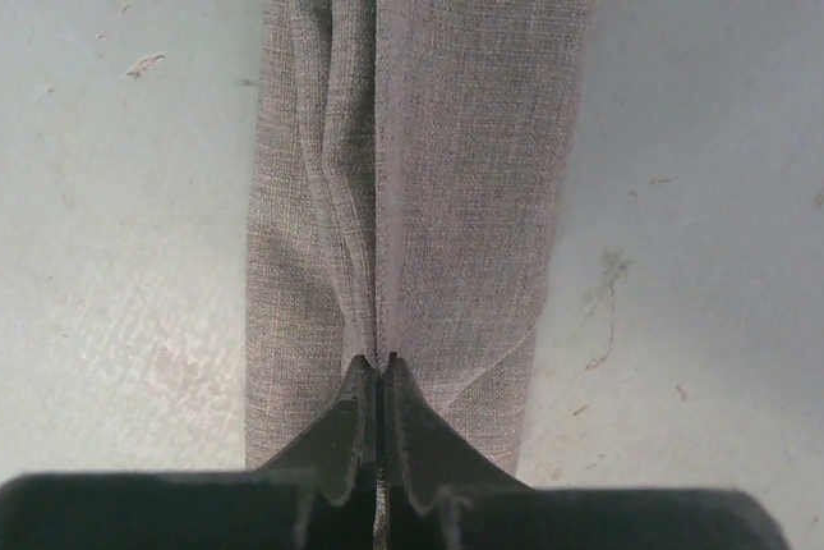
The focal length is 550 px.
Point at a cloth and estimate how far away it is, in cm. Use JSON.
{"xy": [417, 90], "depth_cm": 15.2}
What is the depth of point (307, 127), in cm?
15.0
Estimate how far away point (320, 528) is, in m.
0.039
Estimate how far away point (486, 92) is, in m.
0.156
